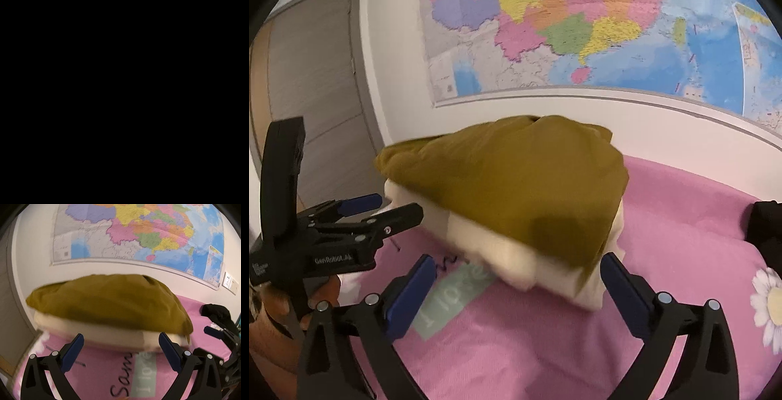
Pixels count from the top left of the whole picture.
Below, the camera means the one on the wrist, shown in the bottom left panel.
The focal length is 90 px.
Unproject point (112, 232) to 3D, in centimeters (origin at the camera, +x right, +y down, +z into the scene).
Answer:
(-3.3, -29.0, 27.0)

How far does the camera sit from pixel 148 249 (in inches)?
11.50

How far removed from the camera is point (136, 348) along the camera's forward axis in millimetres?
174

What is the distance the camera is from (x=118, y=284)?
0.22m

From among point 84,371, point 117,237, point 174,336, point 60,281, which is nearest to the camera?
point 84,371

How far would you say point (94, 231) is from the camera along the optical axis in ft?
0.88

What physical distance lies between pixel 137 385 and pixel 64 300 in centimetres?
23.0

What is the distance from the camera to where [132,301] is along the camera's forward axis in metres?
0.18

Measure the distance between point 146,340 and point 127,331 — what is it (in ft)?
0.14

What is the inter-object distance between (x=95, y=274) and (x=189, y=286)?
17.14 inches

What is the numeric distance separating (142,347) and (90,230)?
17.37 inches

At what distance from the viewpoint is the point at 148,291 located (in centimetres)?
18.7

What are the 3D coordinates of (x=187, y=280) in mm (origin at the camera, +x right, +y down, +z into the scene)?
(297, -124, 323)

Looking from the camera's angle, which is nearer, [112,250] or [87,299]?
[87,299]

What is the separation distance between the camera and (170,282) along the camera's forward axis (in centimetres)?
35.0

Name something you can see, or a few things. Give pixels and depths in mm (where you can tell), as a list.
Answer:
- pink bed cover [98,374]: 144 mm
- folded olive-green garment [105,302]: 174 mm
- large wall map [135,234]: 264 mm
- folded cream garment [114,338]: 173 mm
- pale green label [143,374]: 150 mm
- black garment [217,312]

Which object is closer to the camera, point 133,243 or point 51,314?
point 51,314

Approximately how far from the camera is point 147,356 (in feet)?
0.61
